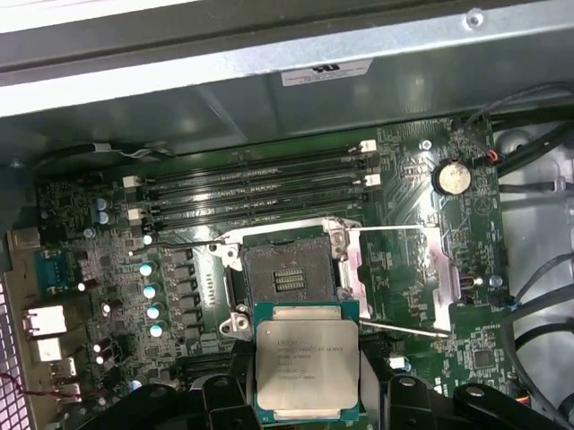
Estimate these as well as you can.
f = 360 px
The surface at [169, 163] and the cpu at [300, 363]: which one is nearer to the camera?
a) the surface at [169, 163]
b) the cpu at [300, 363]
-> b) the cpu at [300, 363]
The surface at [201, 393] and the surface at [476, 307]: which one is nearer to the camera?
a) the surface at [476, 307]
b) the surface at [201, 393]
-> b) the surface at [201, 393]
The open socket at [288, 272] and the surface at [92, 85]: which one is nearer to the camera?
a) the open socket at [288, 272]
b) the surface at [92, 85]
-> b) the surface at [92, 85]
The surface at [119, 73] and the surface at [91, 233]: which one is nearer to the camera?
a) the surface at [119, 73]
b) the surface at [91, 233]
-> a) the surface at [119, 73]
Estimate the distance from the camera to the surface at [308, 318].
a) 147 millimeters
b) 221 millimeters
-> a) 147 millimeters
